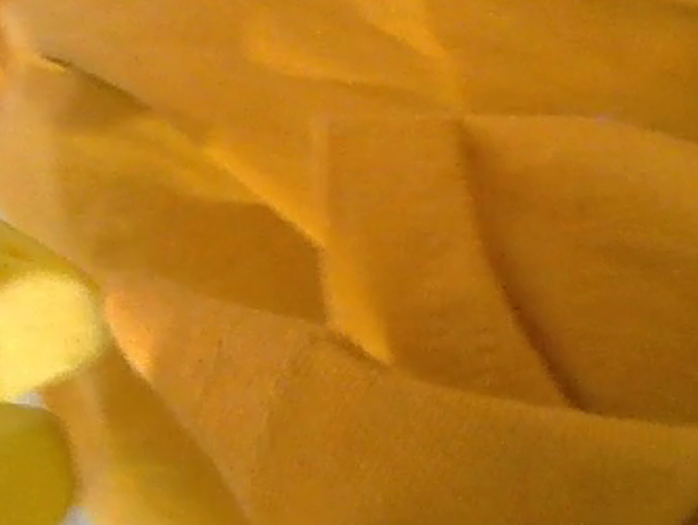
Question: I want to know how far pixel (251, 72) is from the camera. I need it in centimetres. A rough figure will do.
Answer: 17 centimetres

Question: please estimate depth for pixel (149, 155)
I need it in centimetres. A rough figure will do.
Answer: 19 centimetres

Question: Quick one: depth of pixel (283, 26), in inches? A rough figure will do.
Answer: 7 inches

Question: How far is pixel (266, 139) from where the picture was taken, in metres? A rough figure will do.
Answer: 0.16 metres

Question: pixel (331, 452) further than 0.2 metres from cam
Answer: no

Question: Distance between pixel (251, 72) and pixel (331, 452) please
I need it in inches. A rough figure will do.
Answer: 4 inches

